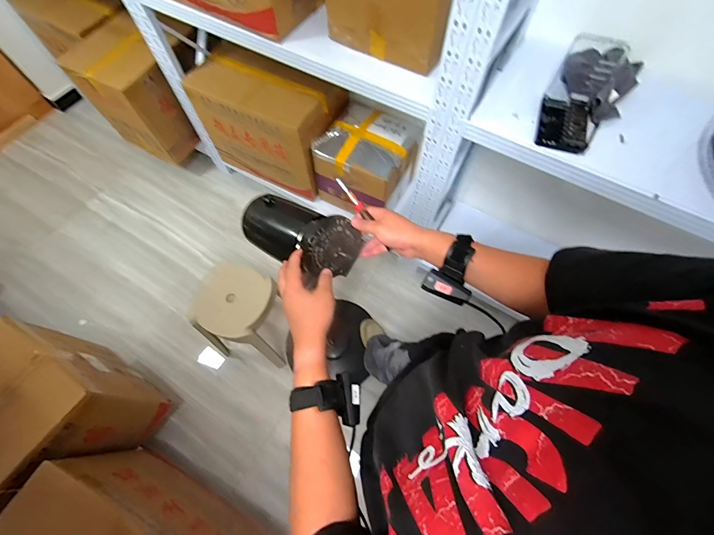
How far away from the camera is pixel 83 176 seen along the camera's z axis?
6.297 ft

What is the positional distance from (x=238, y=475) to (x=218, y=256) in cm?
98.9

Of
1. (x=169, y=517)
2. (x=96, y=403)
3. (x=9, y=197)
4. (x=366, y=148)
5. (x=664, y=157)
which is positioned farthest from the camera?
(x=9, y=197)

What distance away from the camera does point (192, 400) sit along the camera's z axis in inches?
55.71

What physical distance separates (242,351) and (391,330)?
0.672 metres

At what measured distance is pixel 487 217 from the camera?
1.611 meters

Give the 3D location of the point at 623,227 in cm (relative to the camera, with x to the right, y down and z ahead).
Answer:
(104.3, -15.5, 131.5)

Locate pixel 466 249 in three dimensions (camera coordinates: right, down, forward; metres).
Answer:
(0.158, -0.026, 0.486)

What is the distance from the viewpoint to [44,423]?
850 millimetres

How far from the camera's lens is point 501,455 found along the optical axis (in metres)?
0.251

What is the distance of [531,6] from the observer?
878 millimetres

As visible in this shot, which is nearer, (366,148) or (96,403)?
(96,403)

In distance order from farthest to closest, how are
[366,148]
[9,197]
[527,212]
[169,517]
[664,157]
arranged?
[9,197]
[527,212]
[366,148]
[169,517]
[664,157]

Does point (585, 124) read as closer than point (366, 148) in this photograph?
Yes

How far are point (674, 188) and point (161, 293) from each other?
186.3 cm

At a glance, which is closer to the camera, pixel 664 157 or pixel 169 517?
pixel 664 157

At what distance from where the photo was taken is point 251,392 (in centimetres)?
142.9

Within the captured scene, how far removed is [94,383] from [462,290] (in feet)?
3.480

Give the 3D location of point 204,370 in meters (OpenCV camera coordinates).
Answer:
(-0.665, 0.452, 1.466)

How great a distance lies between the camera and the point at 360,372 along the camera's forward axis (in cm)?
144.5

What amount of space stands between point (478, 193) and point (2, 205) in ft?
8.320

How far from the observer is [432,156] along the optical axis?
97.4 cm

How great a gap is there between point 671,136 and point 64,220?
2.499 meters
